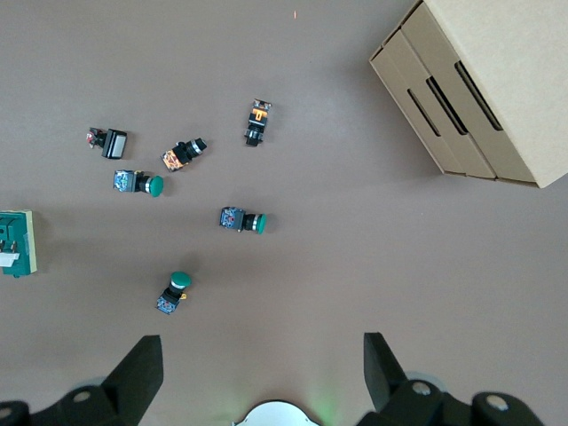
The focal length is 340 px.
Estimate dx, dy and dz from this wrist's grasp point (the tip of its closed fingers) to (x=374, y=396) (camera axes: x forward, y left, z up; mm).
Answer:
(-32, -45, -11)

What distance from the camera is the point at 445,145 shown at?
1.735 ft

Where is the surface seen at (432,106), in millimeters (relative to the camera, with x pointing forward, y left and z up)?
(482, -207, 153)

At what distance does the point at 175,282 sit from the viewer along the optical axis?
2.074 ft

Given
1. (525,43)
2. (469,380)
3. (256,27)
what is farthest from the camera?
(469,380)

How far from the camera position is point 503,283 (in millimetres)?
655

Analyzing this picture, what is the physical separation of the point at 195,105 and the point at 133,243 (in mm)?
285

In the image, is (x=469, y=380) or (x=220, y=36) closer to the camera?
(x=220, y=36)

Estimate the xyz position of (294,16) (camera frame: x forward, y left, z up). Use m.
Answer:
(0.575, -0.014, 0.334)

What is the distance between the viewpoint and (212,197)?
0.63 meters

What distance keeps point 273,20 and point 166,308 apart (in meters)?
0.55

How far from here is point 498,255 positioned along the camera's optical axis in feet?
2.11

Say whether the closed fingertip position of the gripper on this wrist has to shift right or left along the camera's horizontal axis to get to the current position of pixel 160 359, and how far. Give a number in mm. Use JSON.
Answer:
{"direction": "left", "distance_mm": 44}

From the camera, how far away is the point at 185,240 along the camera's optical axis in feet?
2.13

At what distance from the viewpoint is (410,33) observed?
0.41 meters

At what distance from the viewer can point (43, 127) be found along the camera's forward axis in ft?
2.02

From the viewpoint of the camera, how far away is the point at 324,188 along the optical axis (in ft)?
2.06

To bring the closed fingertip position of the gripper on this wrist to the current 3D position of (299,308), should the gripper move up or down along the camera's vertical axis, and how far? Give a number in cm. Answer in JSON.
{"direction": "down", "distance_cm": 12.4}

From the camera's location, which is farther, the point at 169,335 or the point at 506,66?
the point at 169,335

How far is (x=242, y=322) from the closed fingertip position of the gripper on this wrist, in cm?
54.2

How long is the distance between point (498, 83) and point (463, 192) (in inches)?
12.07

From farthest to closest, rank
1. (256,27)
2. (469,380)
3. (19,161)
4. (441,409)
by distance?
(469,380) > (19,161) > (256,27) > (441,409)

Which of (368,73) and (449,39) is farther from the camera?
(368,73)

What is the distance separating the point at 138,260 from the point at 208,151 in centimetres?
25.1

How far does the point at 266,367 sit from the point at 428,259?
1.265ft

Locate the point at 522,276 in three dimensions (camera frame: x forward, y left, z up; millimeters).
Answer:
(651, -452, -119)

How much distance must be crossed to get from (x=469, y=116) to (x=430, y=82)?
0.221 feet
